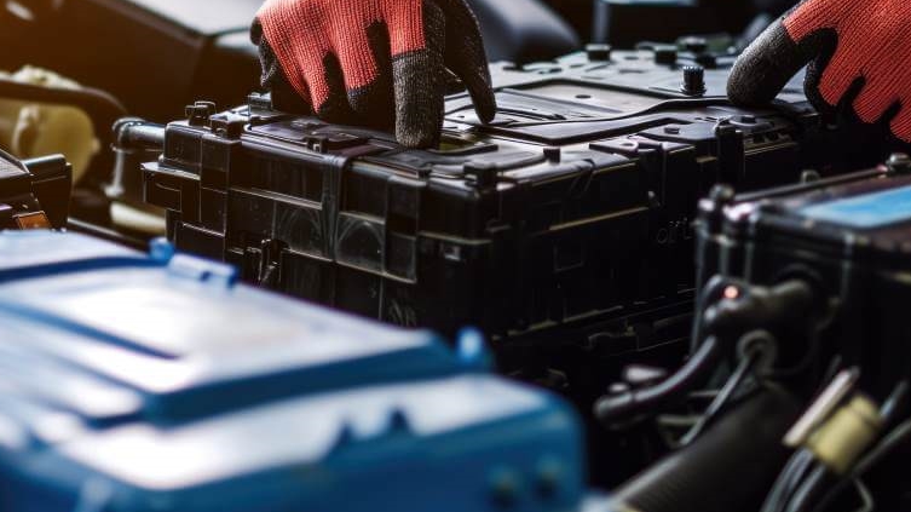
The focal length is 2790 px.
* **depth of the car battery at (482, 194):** 0.974 m
